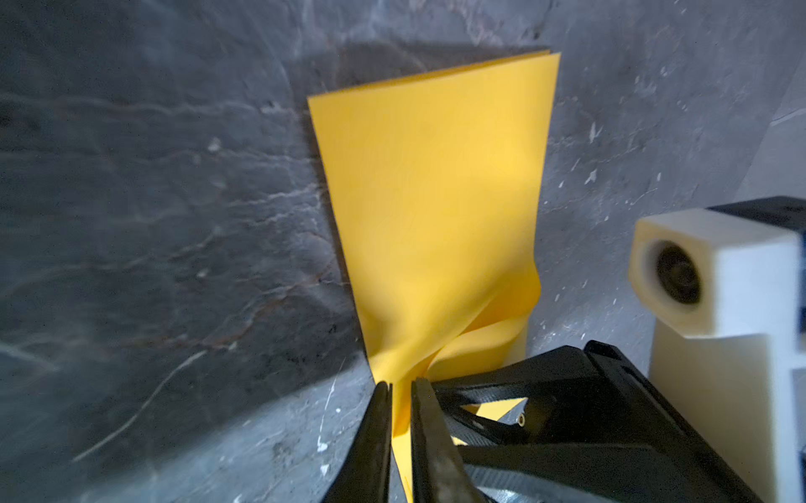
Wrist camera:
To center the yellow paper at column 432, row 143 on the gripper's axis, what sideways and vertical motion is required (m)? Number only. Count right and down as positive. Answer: 0.010, -0.073
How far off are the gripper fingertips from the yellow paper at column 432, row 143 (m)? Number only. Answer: 0.079
